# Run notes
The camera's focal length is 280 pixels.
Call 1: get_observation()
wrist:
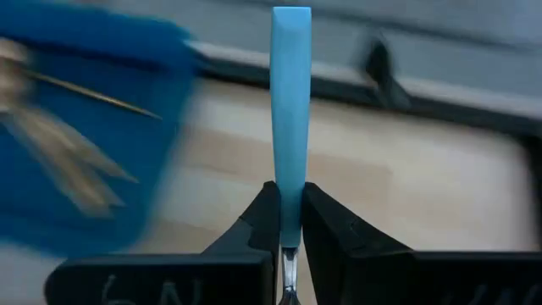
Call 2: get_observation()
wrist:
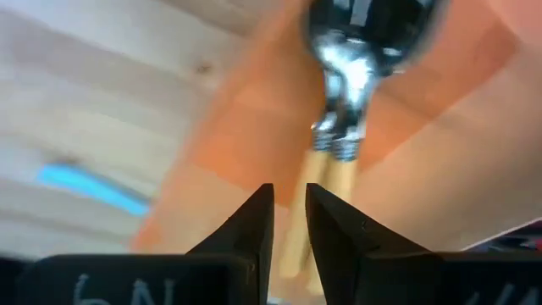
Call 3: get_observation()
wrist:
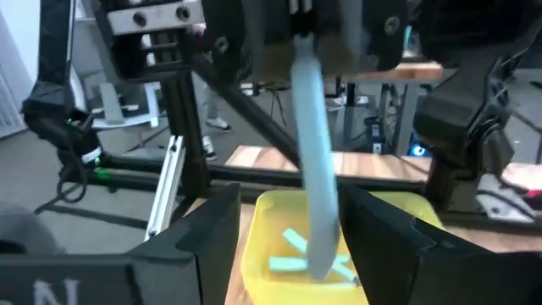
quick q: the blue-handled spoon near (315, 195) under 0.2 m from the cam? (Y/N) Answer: Y
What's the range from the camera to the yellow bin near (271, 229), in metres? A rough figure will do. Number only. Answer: 0.33
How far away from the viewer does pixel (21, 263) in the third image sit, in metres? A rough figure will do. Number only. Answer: 0.03
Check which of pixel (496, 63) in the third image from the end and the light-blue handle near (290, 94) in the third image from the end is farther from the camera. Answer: pixel (496, 63) in the third image from the end
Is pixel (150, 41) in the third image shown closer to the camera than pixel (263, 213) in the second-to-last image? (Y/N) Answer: N
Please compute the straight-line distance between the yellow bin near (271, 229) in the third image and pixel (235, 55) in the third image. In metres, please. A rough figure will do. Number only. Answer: 0.26
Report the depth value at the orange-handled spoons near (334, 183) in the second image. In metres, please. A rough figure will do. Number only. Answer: 0.13
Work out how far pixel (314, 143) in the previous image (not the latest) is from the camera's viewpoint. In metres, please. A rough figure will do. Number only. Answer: 0.13
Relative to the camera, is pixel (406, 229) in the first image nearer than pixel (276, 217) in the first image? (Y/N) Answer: N
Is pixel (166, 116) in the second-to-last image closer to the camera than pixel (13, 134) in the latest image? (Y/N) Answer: Y
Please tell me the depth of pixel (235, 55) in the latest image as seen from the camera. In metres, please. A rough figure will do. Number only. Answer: 0.11
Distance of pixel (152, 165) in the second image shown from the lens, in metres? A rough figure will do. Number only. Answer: 0.19
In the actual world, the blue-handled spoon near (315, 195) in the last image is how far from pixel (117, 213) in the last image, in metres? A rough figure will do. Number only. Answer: 1.98
